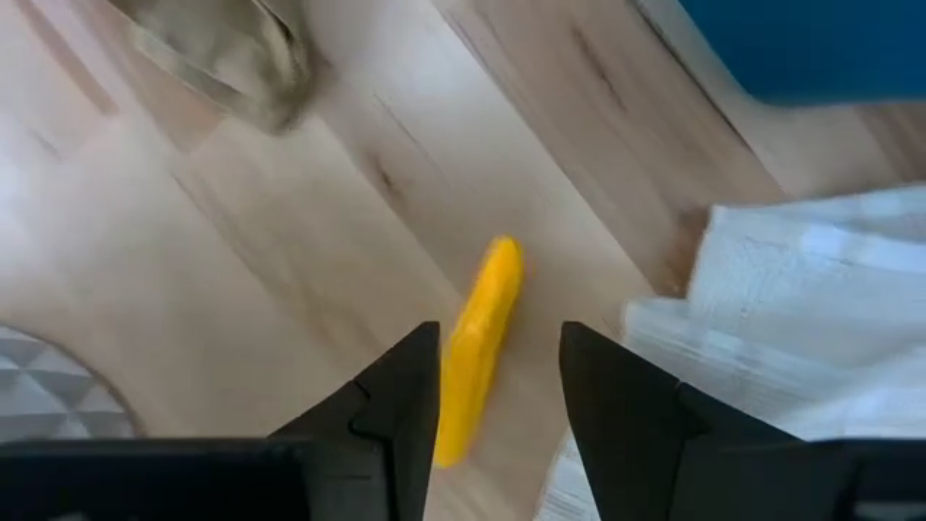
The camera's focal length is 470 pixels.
Q1. Is the separation between the blue container at column 812, row 51 and the tool tip below 13 centimeters?
A1. Yes

Q2. Check whether the tan cloth at column 229, row 44 sits less than 9 centimeters away from the jaw tips.
A2. No

